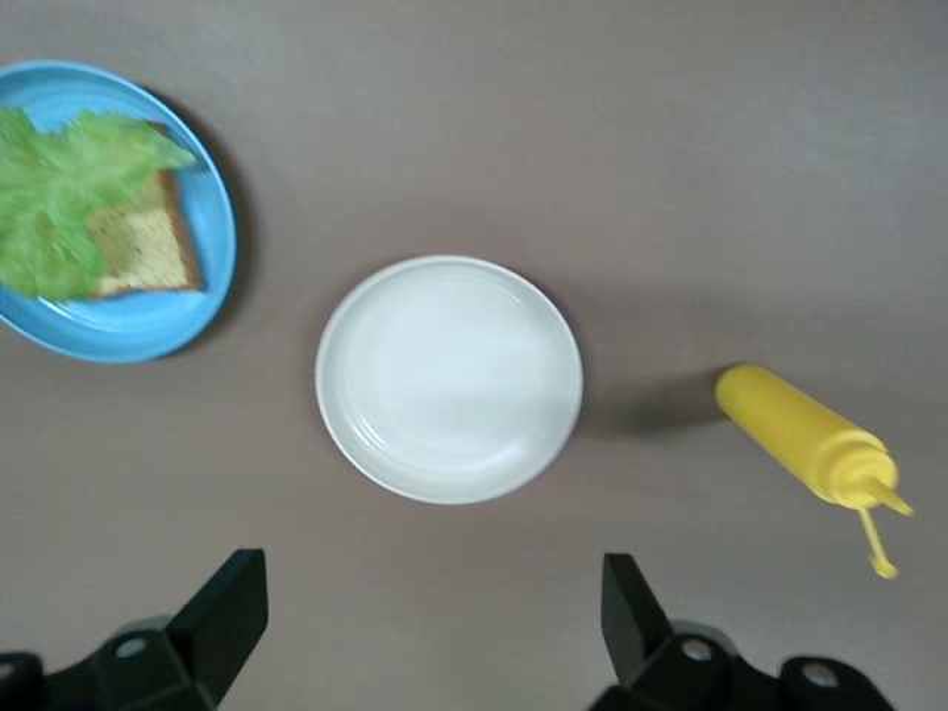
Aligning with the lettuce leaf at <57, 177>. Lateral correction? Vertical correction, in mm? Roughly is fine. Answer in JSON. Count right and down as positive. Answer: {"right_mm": -259, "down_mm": -152}
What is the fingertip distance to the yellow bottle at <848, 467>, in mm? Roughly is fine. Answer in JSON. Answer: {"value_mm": 275}
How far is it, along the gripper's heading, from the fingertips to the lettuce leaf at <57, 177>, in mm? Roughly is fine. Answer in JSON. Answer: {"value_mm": 225}
